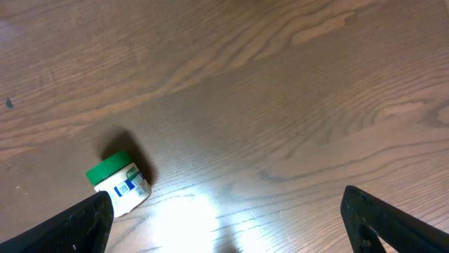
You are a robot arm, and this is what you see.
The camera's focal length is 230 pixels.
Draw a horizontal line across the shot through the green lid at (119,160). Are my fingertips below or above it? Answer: below
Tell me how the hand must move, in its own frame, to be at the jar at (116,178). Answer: left 15.2 cm, down 13.0 cm, forward 18.9 cm
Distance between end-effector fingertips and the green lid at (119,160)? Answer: 29.1 cm
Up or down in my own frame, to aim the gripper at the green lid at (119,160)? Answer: down
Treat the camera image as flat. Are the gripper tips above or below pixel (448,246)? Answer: above
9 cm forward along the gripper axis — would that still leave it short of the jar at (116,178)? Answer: yep
